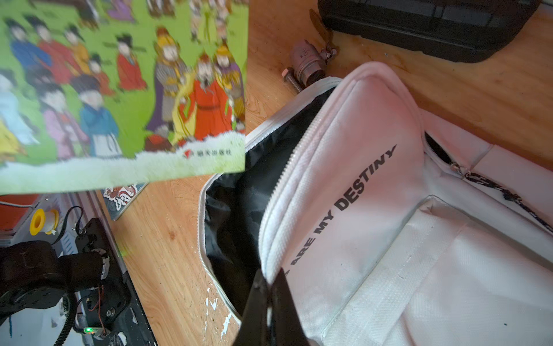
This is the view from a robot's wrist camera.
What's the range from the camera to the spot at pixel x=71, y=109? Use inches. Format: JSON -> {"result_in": 4.1}
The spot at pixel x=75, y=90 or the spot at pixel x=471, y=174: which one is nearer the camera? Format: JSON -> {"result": "spot at pixel x=75, y=90"}
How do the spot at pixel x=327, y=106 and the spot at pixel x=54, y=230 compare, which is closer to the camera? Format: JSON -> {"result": "spot at pixel x=327, y=106"}
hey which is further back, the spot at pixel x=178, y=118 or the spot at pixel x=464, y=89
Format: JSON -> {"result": "spot at pixel x=464, y=89"}
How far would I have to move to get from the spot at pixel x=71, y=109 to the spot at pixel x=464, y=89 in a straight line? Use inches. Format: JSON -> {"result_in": 15.7}
